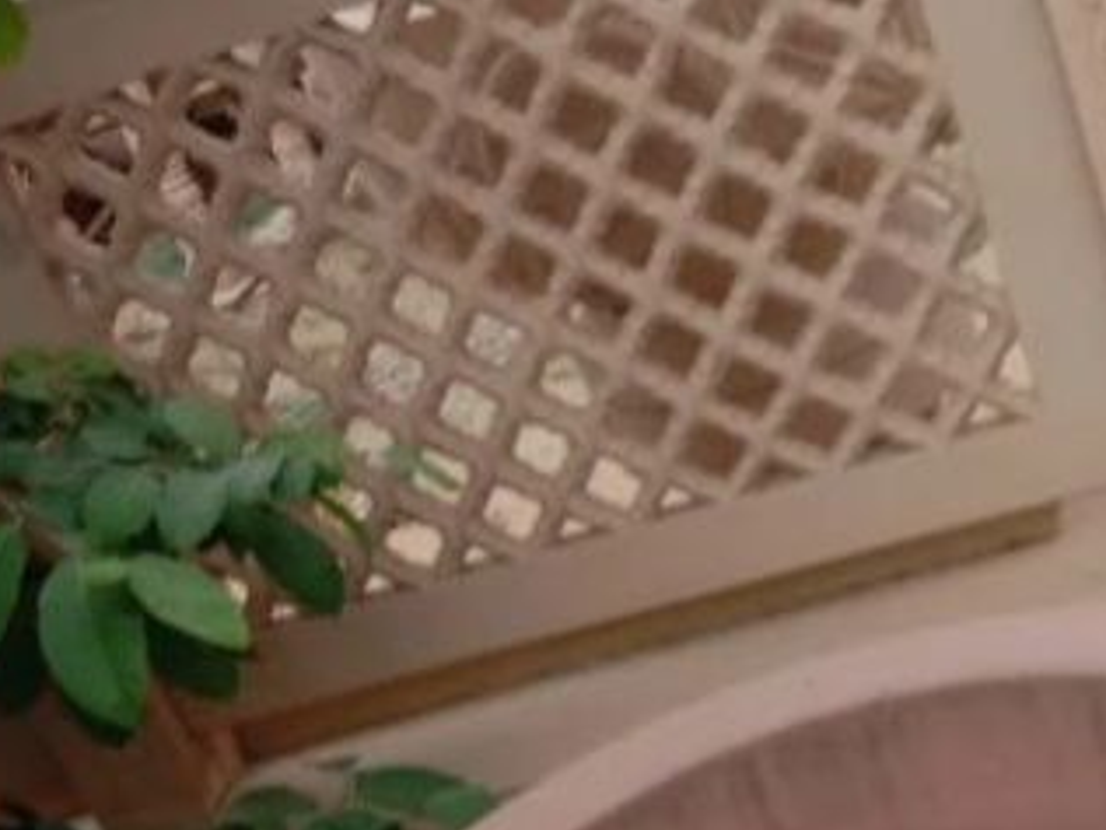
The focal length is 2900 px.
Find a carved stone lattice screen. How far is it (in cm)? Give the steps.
Pixel: (565, 229)
Edge pixels: (47, 257), (978, 201)
Size in pixels = sqrt((978 - 47)^2 + (257 - 201)^2) = 933 px
Physical size ≈ 60.7 cm
Depth = focal length * physical size / size in pixels = 2900 * 60.7 / 933 = 188.7 cm
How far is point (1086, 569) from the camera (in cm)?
189.7
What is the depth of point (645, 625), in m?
1.989
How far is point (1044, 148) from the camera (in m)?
1.778
